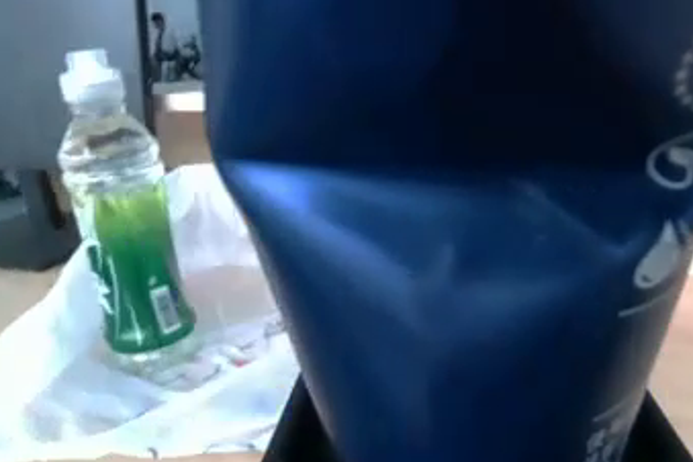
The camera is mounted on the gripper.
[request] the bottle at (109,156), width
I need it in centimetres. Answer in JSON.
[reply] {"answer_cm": 6.5}
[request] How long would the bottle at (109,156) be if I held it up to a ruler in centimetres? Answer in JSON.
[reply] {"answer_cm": 24.5}
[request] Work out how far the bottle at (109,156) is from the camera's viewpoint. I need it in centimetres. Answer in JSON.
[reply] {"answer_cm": 48.4}
